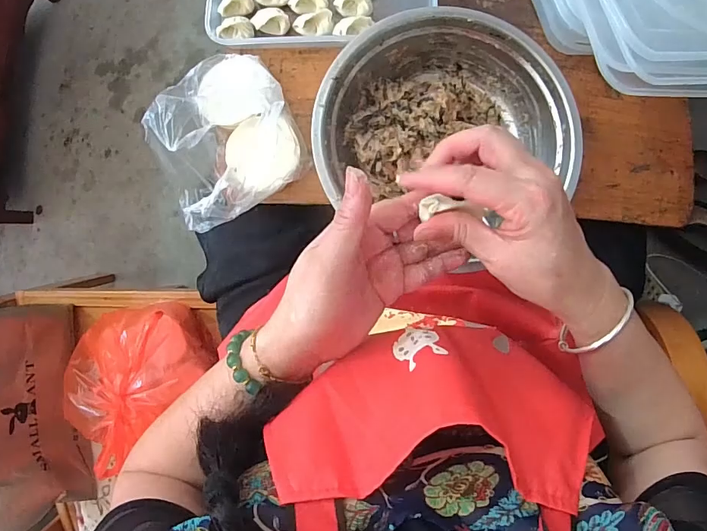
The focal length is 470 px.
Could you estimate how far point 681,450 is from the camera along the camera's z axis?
0.288 m

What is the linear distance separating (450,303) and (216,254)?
0.278 meters

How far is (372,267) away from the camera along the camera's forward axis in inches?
12.32

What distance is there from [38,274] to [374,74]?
3.828 feet

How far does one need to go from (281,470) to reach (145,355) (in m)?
0.381

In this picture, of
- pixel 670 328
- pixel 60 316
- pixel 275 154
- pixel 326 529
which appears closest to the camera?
pixel 326 529

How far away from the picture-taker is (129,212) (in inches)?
42.18

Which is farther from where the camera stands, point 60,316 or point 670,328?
point 60,316

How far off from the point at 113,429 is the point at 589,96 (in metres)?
0.714

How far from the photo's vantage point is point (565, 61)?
46.6 centimetres

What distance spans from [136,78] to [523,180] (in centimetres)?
113.4

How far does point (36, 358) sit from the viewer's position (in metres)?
0.574

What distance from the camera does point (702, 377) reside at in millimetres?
459

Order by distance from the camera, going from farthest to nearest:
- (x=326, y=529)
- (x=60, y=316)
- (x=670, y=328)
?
(x=60, y=316) → (x=670, y=328) → (x=326, y=529)

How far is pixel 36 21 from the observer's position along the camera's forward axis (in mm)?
1015

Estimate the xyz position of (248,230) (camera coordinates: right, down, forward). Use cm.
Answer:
(-11.8, -4.0, 51.8)

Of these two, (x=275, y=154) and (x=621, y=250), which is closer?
(x=275, y=154)

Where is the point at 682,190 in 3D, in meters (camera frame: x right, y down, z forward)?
(0.408, -0.097, 0.473)

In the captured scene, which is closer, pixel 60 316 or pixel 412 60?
pixel 412 60

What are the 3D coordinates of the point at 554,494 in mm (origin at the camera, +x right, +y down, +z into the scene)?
(109, 124, 216)

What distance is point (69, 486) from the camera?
1.883ft

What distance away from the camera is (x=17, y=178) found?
106.8 cm

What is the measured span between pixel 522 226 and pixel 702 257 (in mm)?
1077
